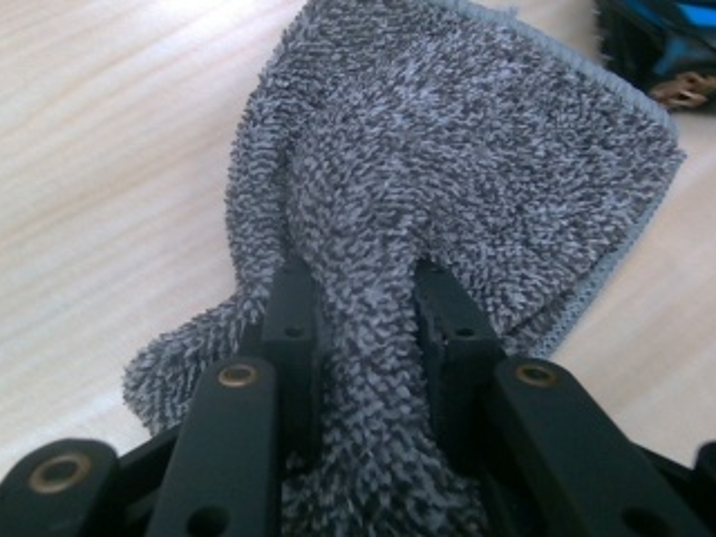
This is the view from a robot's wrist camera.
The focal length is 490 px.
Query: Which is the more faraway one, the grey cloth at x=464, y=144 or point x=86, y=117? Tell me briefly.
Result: The farther one is point x=86, y=117.
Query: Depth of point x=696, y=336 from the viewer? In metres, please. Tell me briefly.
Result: Depth: 0.145 m.
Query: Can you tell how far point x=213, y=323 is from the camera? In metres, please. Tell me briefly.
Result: Roughly 0.092 m.
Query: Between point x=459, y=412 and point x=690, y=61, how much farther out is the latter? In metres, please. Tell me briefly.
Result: My estimate is 0.072 m.
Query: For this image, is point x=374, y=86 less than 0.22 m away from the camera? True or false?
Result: True
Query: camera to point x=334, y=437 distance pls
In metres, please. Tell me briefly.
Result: Its depth is about 0.076 m.
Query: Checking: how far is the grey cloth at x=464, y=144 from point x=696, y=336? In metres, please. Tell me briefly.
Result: Looks like 0.092 m.
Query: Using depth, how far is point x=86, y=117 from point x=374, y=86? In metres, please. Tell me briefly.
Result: Close to 0.101 m.
